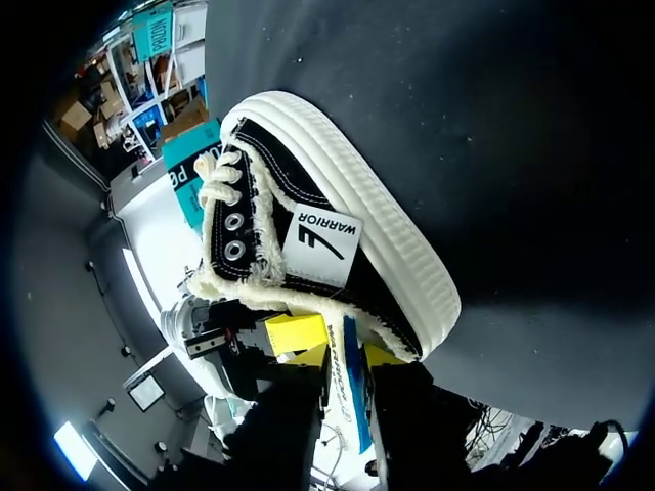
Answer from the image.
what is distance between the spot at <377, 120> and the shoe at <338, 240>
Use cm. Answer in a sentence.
In the real scene, the spot at <377, 120> and the shoe at <338, 240> are separated by 6.7 centimetres, point to point.
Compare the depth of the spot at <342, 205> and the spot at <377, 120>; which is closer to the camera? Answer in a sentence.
Checking the spot at <342, 205> against the spot at <377, 120>, the one with less depth is the spot at <377, 120>.
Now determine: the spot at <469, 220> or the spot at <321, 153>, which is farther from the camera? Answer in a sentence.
Comparing how far the spot at <469, 220> and the spot at <321, 153> are from the camera, the farther is the spot at <321, 153>.
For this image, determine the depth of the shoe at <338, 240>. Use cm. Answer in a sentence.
The shoe at <338, 240> sits 10.9 centimetres from the camera.
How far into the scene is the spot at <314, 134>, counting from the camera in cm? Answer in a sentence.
From the lens, the spot at <314, 134> is about 11.4 centimetres away.
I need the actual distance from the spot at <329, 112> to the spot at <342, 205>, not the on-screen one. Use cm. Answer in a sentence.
The segment joining the spot at <329, 112> and the spot at <342, 205> has a length of 6.4 centimetres.
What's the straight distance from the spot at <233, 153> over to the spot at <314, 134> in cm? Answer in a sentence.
In the real scene, the spot at <233, 153> and the spot at <314, 134> are separated by 5.8 centimetres, point to point.
